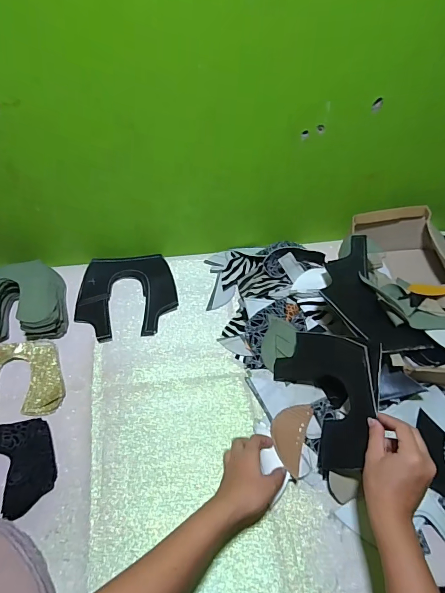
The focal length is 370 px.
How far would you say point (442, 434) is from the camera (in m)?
0.575

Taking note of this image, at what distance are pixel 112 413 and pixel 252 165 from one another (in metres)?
0.479

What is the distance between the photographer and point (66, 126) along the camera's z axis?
57.1 centimetres

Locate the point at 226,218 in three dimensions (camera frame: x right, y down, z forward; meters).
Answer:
(0.009, -0.152, 0.719)

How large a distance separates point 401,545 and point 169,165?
618 millimetres

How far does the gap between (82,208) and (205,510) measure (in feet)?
1.757

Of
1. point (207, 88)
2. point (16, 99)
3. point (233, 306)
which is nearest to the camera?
point (16, 99)

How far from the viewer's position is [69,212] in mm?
679

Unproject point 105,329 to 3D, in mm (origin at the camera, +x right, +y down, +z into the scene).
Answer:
(-216, 61, 684)

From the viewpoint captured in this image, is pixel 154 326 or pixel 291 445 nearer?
pixel 291 445

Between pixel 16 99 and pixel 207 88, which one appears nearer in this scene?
pixel 16 99

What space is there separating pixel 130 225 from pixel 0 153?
0.789 ft

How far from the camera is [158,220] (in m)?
0.723

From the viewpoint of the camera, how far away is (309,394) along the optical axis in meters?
0.603

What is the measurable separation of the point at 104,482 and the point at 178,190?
49.7 centimetres

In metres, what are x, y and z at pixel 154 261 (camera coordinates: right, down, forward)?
(-0.141, -0.073, 0.771)

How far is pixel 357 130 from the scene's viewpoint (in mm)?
610

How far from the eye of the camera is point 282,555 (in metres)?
0.502

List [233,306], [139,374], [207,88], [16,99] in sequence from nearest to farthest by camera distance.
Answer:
1. [16,99]
2. [207,88]
3. [139,374]
4. [233,306]

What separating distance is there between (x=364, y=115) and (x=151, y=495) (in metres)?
0.666

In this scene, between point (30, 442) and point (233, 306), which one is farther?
point (233, 306)

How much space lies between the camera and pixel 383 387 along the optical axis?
1.858 ft

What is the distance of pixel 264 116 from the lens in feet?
1.955
